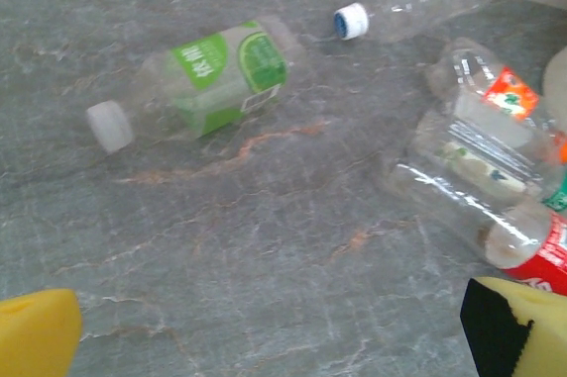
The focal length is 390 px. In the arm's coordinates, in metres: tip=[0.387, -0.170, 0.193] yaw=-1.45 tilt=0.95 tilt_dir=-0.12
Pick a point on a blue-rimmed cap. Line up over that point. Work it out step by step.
Blue-rimmed cap: pixel (353, 21)
Going straight down, the gripper lands at: (186, 328)
Offset right in the image ≈ 0.128 m
Offset up in the image ≈ 0.265 m
Image right, in the arm's axes = (cos(yaw), sin(yaw)) = (cos(-1.45), sin(-1.45)) = (0.121, -0.993)
Image up, in the arm's axes = (-sin(yaw), cos(yaw)) = (0.993, 0.121)
Move = offset right · image right + offset up · image up = 0.128 · (0.121, -0.993) + 0.265 · (0.993, 0.121) = (0.279, -0.095) m
New position = tip + move = (0.387, -0.170) + (0.279, -0.095) = (0.666, -0.265) m
Length of the move = √(0.279² + (-0.095)²) = 0.295 m
Lined up before moving (within 0.02 m)? 0.295 ≥ 0.02, so no
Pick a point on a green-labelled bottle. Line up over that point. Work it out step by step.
Green-labelled bottle: pixel (201, 85)
Going straight down, the gripper lands at: (186, 328)
Offset right in the image ≈ -0.009 m, after correcting for the viewing angle (in raw pixels, the point is right of the landing spot)
Offset up in the image ≈ 0.146 m
Image right, in the arm's axes = (cos(yaw), sin(yaw)) = (cos(-1.45), sin(-1.45)) = (0.121, -0.993)
Image up, in the arm's axes = (-sin(yaw), cos(yaw)) = (0.993, 0.121)
Move = offset right · image right + offset up · image up = -0.009 · (0.121, -0.993) + 0.146 · (0.993, 0.121) = (0.144, 0.027) m
New position = tip + move = (0.387, -0.170) + (0.144, 0.027) = (0.531, -0.143) m
Length of the move = √(0.144² + 0.027²) = 0.147 m
Lined up before moving (within 0.02 m)? 0.147 ≥ 0.02, so no
